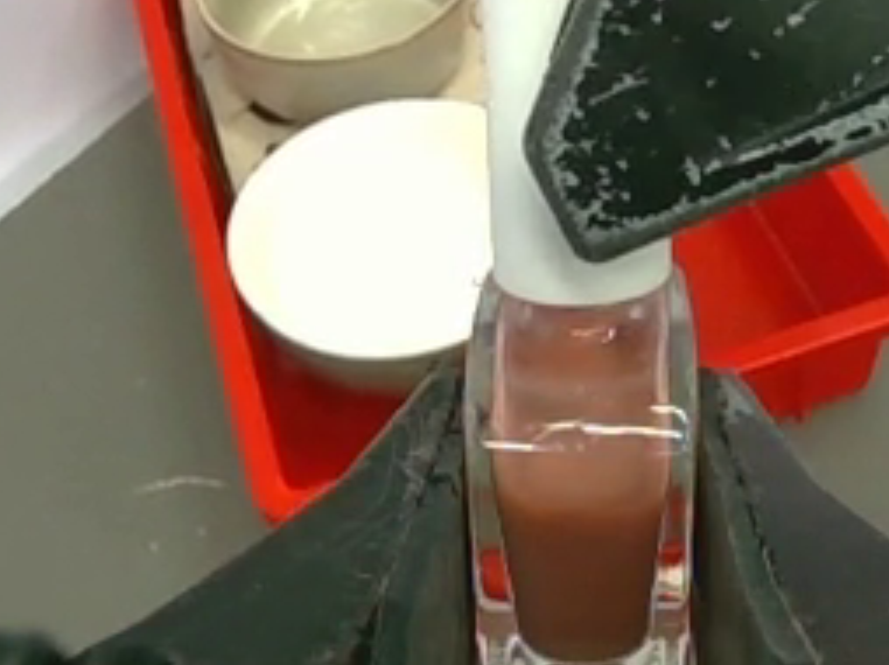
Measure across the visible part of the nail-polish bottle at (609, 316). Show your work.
Actual size: about 1.9 cm
Edges: (477, 316), (687, 316)
Size in the image = 687 - 477 = 210 px
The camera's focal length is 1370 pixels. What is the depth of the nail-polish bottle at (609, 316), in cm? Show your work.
Distance from the camera = focal length * actual size / size in the image = 1370 * 1.9 / 210 = 12.4 cm
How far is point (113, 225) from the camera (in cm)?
72.9
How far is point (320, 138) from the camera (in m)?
0.660
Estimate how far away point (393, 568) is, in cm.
9.3
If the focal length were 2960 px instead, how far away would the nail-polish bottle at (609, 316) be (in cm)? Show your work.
Distance from the camera = focal length * actual size / size in the image = 2960 * 1.9 / 210 = 26.8 cm
